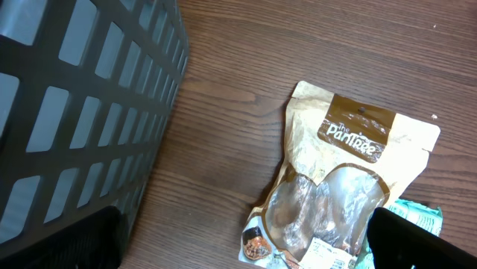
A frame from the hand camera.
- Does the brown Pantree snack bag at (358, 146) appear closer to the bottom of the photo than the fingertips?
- no
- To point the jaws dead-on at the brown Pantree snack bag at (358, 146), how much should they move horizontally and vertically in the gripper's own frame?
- right: 13.0 cm; down: 5.4 cm
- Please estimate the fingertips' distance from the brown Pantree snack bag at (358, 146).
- 21.3 cm
